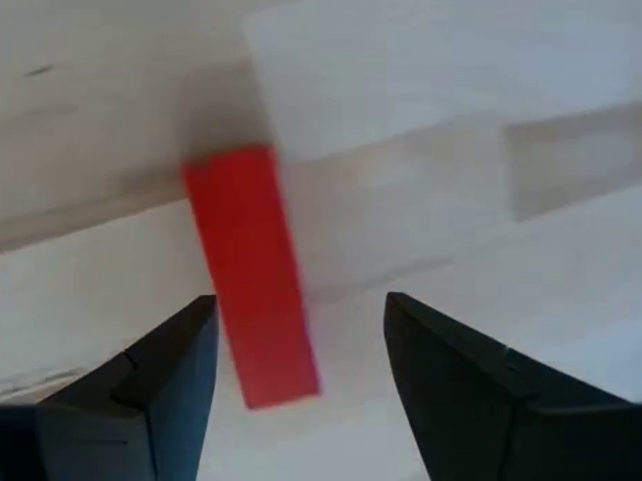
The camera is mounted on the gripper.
the red block at x=234, y=193 grip opening: 23 millimetres.
est. length of the red block at x=234, y=193: 76 millimetres.
